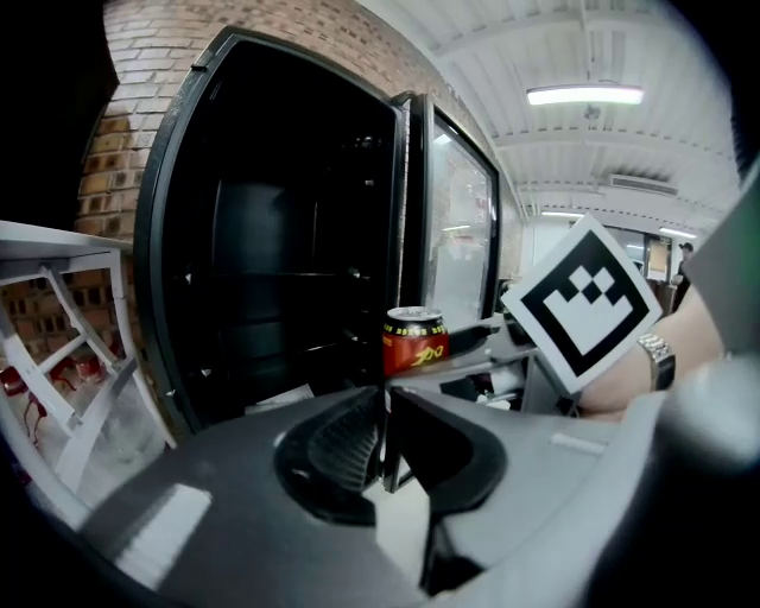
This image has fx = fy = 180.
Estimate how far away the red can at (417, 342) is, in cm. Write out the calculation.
Real size ≈ 5.8 cm
Opposite edges: (382, 342), (448, 342)
Size in the image = 448 - 382 = 66 px
Depth = focal length · real size / size in the image = 180 · 5.8 / 66 = 15.8 cm
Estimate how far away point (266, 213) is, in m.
0.407
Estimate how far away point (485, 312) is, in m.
0.522
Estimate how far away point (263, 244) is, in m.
0.419
